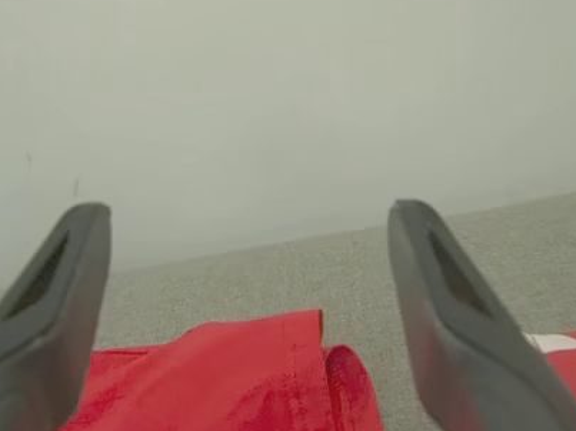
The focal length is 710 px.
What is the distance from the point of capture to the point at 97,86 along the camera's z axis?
57.5 centimetres

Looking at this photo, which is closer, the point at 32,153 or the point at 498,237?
the point at 498,237

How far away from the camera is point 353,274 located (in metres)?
0.417

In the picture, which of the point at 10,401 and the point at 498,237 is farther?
the point at 498,237

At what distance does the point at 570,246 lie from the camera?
1.336 feet

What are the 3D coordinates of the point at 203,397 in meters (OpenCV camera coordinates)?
(-0.036, 0.078, 0.310)

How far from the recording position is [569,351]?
271mm

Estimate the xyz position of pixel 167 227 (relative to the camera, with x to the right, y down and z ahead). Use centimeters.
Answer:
(-10.9, 1.0, 63.6)

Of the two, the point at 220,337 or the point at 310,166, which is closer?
the point at 220,337

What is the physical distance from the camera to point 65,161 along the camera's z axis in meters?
0.606

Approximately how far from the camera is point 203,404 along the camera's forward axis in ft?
1.006

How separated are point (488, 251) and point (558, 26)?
0.802ft

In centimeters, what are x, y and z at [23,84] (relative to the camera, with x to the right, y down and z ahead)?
(-22.1, -10.9, 57.3)

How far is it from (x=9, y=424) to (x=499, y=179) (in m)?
0.586

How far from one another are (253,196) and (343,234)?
16.4 cm

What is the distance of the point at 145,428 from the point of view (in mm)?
309

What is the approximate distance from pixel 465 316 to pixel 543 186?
1.880 ft

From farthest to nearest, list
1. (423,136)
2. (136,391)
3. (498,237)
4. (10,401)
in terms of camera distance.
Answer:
1. (423,136)
2. (498,237)
3. (136,391)
4. (10,401)

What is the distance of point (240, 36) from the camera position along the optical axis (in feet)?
1.830

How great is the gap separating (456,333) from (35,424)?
49mm

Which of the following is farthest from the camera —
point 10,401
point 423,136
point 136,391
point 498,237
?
point 423,136

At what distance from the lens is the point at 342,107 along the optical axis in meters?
0.587

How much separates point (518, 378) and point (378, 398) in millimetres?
248
